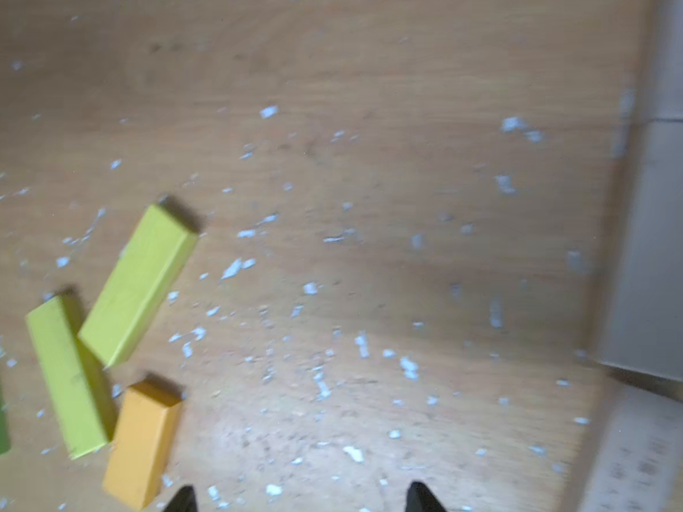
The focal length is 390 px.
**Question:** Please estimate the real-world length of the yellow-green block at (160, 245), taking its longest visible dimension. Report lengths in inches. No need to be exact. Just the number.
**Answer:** 4

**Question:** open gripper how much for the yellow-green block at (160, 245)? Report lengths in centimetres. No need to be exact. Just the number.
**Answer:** 3

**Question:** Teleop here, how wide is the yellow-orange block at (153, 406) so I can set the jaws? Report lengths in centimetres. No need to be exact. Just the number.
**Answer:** 3

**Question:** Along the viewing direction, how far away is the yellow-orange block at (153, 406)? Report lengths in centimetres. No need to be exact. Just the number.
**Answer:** 21

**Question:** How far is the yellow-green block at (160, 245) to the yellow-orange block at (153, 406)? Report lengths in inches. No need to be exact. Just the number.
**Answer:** 3

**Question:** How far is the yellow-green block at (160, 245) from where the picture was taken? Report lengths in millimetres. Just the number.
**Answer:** 212

